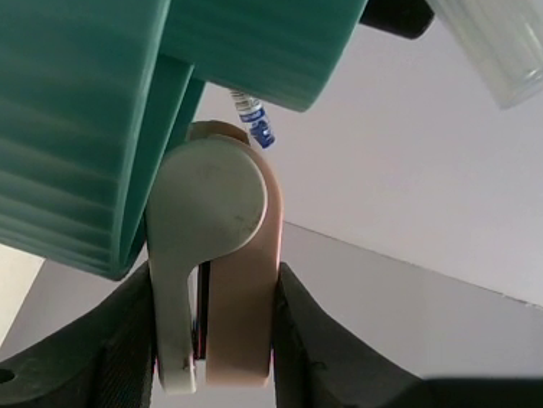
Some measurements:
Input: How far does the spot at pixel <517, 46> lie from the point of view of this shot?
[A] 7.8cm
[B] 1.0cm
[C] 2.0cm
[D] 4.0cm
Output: [A]
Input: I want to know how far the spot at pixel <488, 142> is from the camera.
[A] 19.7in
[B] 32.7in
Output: [A]
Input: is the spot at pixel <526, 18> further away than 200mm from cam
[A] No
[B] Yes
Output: [A]
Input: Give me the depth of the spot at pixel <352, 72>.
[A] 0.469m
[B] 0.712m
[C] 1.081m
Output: [A]
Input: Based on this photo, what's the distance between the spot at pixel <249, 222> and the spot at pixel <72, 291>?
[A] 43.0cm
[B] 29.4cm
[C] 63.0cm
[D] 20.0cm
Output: [A]
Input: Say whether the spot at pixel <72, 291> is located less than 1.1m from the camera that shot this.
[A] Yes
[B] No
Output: [A]
